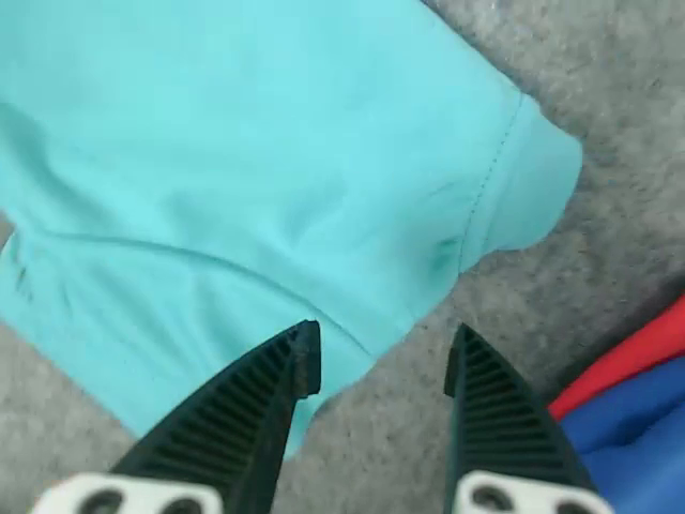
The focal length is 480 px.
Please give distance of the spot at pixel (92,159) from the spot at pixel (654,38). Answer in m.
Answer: 0.225
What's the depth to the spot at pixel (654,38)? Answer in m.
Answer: 0.193
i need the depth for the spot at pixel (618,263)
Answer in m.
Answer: 0.215
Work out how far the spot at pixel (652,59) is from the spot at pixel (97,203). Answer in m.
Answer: 0.227
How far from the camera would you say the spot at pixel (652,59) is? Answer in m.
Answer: 0.195
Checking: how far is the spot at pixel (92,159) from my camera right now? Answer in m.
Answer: 0.183
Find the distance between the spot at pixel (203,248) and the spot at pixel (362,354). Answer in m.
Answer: 0.077
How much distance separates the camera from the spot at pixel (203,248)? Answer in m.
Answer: 0.195
